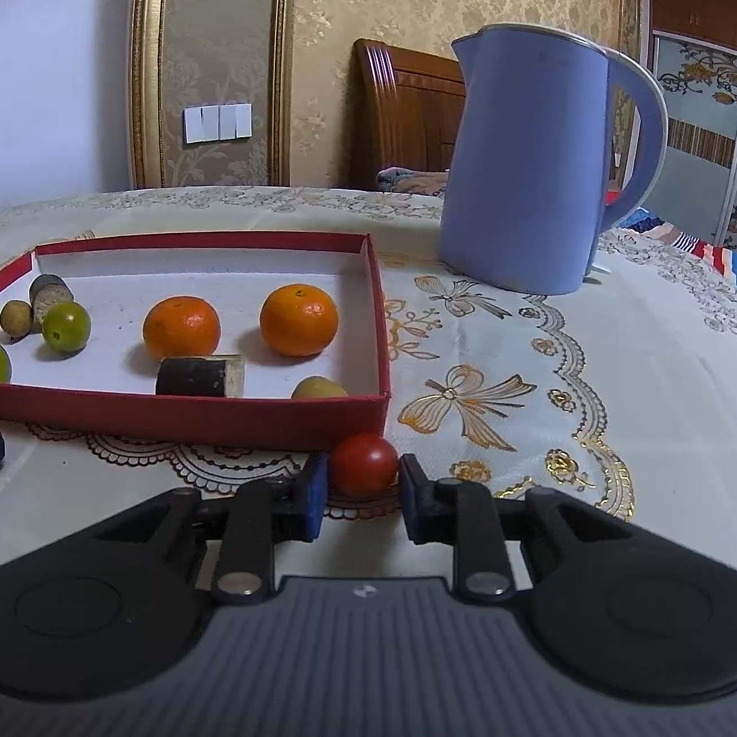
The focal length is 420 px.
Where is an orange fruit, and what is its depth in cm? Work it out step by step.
Position in the image: (297, 318)
Endpoints: (259, 320), (338, 320)
Apparent size = 338 − 259 = 79 px
Actual size ≈ 4.3 cm
Depth = focal length × actual size ÷ apparent size = 420 × 4.3 ÷ 79 = 22.9 cm
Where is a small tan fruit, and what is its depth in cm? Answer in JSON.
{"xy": [17, 313], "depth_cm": 22.8}
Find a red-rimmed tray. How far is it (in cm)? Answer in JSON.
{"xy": [333, 262], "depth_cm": 32.4}
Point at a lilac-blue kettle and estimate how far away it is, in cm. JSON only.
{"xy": [524, 216], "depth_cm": 31.6}
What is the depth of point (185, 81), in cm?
77.5
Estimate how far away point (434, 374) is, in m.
0.24
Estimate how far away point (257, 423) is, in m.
0.16
